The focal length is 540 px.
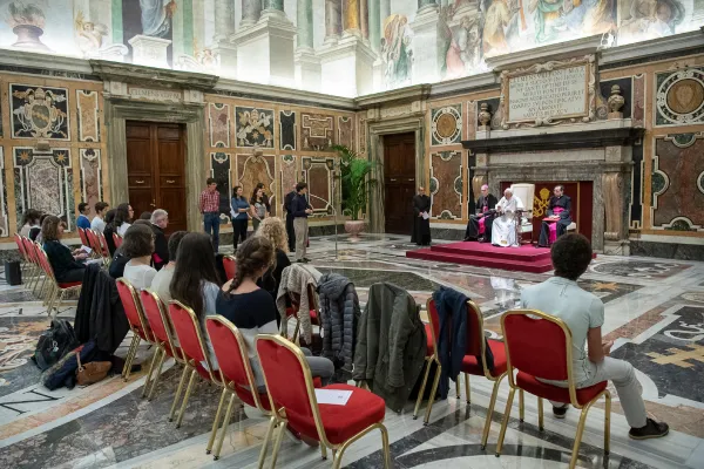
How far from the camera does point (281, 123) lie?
515 inches

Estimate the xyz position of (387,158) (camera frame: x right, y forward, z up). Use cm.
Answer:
(97, 1470, 205)

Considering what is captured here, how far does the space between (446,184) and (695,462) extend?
10.5m

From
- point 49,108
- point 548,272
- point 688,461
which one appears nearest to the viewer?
point 688,461

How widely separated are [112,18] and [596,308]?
11459mm

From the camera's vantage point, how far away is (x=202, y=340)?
9.43ft

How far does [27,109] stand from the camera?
9672 mm

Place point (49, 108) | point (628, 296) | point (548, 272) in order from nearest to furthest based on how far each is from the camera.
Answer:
1. point (628, 296)
2. point (548, 272)
3. point (49, 108)

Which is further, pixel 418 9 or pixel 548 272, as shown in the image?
pixel 418 9

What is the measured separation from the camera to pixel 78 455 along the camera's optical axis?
288cm

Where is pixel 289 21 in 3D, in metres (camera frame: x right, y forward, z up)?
(-1.51, 13.03, 5.11)

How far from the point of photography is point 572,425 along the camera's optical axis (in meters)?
3.14

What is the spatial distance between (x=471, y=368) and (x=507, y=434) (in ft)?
1.33

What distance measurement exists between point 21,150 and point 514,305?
8.79 m

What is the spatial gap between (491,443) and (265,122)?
1093 cm

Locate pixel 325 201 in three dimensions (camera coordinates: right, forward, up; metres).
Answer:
(-0.70, 14.35, 0.88)

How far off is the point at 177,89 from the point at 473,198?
22.4 feet

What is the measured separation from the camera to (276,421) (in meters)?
2.48

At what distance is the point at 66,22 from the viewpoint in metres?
10.4

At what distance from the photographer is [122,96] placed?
10625 mm

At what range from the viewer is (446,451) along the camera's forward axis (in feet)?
9.34

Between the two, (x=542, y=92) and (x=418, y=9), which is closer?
(x=542, y=92)

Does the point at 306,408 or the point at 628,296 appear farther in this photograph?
the point at 628,296
